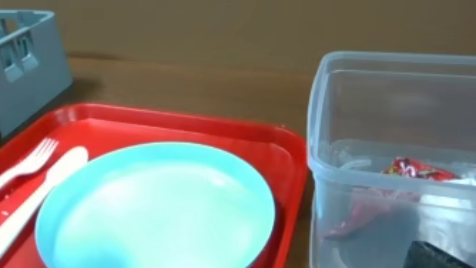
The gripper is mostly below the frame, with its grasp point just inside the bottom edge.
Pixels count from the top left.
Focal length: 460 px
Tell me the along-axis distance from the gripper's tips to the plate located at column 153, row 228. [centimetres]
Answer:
21.4
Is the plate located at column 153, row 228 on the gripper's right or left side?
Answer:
left
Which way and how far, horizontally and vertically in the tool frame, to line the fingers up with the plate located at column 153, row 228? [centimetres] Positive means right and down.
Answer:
(-2.2, 17.7)
